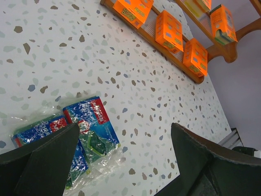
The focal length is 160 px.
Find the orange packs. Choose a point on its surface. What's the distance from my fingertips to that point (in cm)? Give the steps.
Where the fingertips would meet: pixel (124, 125), depth ≈ 14.8 cm
Orange packs: pixel (169, 26), depth ≈ 57.6 cm
Forward = object depth - fingertip depth = 57.6 - 14.8 = 42.8 cm
Right of the fingertips ≈ 14.1 cm
Down from the fingertips ≈ -28.9 cm
Distance = √(forward² + right² + down²) = √(42.8² + 14.1² + (-28.9)²) = 53.5 cm
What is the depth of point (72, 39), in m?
0.408
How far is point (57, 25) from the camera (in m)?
0.396
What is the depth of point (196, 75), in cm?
66.1
